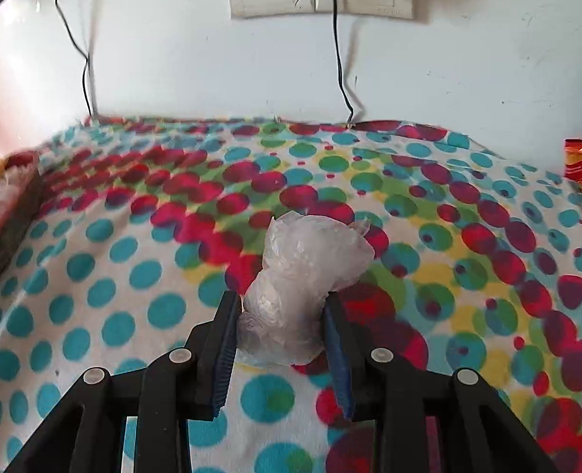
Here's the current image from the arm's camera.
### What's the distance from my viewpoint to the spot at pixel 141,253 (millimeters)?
185 millimeters

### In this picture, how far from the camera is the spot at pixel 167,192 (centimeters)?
22.8 centimeters

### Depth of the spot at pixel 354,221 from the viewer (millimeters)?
190 millimeters

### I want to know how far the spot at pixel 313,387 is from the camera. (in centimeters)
12.2 centimeters

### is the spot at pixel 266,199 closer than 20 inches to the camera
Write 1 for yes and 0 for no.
1

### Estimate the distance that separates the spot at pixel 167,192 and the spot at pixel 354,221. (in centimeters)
15.3 centimeters

